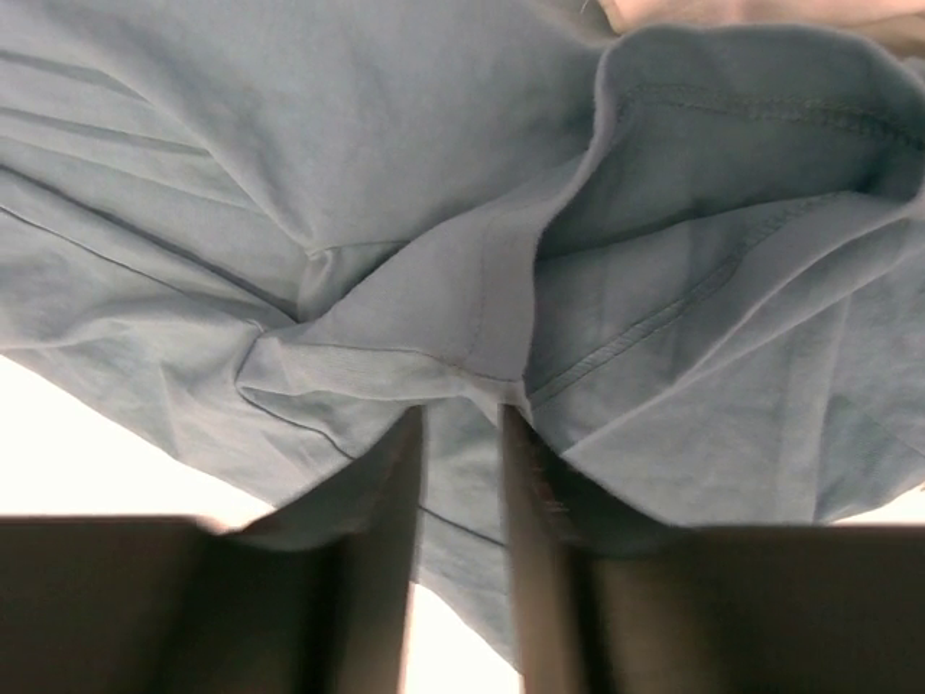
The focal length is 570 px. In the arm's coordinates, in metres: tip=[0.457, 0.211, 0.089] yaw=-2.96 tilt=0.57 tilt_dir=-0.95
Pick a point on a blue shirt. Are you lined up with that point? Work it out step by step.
Blue shirt: at (434, 333)
Spot straight below the gripper: (479, 387)
Error right in the picture ≈ -0.016 m
Error up in the picture ≈ 0.014 m
Picture right, in the arm's axes = (cos(yaw), sin(yaw)) = (cos(-2.96), sin(-2.96)) = (-0.984, -0.181)
Picture up, in the arm's axes = (-sin(yaw), cos(yaw)) = (0.181, -0.984)
Move = error right × picture right + error up × picture up = -0.016 × (-0.984, -0.181) + 0.014 × (0.181, -0.984) = (0.018, -0.011) m
Target = tip + move = (0.457, 0.211) + (0.018, -0.011) = (0.475, 0.200) m
Distance to move = √(0.018² + (-0.011)²) = 0.021 m
Lined up (within 0.02 m)? 0.021 ≥ 0.02, so no
